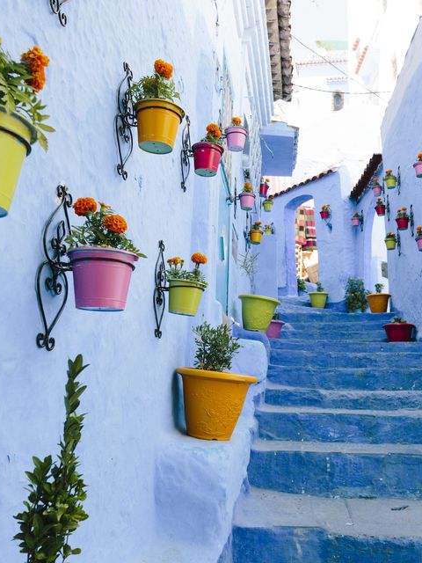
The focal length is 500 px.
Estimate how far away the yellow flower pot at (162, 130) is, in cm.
216.4
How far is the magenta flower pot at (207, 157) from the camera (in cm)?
318.9
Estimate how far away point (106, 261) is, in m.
1.481
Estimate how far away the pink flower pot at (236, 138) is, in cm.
442.2
